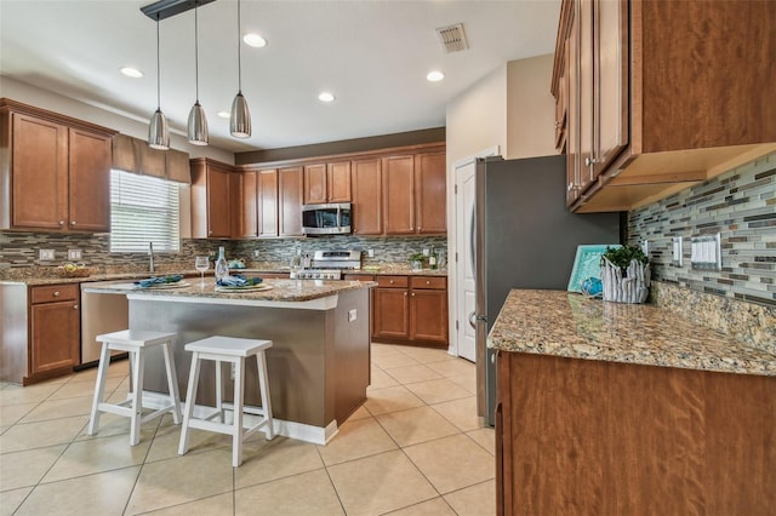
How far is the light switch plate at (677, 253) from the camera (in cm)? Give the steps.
Opposite edges: (678, 236), (678, 266)
Physical size ≈ 11.5 cm
Size in pixels = 266 - 236 = 30 px
Focal length ≈ 360 px
Depth = focal length · physical size / size in pixels = 360 · 11.5 / 30 = 138.0 cm
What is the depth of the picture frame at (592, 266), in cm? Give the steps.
Opposite edges: (568, 290), (620, 245)
Physical size ≈ 39.1 cm
Size in pixels = √((620 - 568)² + (290 - 245)²) = 69 px
Depth = focal length · physical size / size in pixels = 360 · 39.1 / 69 = 204.0 cm
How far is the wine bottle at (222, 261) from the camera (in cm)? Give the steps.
Opposite edges: (219, 246), (224, 277)
Physical size ≈ 21.8 cm
Size in pixels = √((224 - 219)² + (277 - 246)²) = 31 px
Depth = focal length · physical size / size in pixels = 360 · 21.8 / 31 = 253.2 cm
